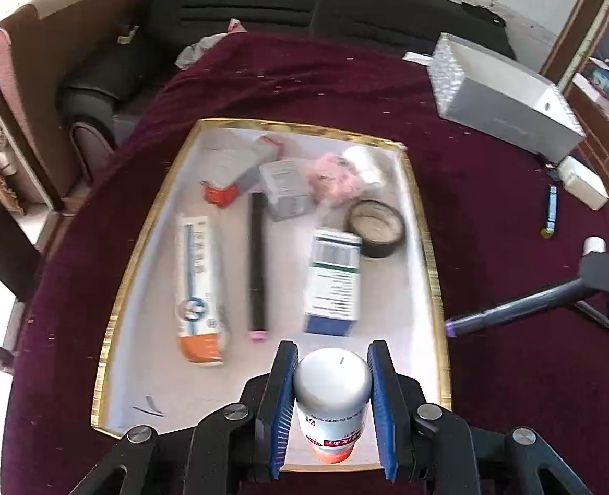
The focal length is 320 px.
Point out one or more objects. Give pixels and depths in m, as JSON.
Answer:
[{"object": "white bottle", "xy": [331, 399], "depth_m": 0.090}, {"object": "tape roll", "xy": [376, 228], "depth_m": 0.313}, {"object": "black marker", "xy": [258, 263], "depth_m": 0.267}]

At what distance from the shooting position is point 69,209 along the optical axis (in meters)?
0.590

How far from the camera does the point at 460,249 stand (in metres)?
0.319

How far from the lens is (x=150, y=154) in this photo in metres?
0.326

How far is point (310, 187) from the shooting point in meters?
0.294

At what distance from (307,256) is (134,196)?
189 mm

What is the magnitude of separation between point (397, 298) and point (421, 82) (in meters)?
0.475

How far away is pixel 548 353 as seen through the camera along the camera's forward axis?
257mm

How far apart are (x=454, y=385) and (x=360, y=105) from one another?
40.5 cm

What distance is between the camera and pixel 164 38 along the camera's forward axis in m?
1.134

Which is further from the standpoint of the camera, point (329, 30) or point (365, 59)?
point (329, 30)

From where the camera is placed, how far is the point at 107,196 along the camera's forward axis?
0.287m

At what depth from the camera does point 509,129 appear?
0.447 m

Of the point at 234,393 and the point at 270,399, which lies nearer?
the point at 270,399

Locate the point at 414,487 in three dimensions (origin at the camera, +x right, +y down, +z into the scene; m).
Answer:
(0.080, 0.180, 0.181)

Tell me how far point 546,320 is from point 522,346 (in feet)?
0.193

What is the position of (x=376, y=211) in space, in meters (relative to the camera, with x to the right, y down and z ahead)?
(0.072, -0.037, 0.316)

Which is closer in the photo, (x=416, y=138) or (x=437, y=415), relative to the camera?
(x=437, y=415)
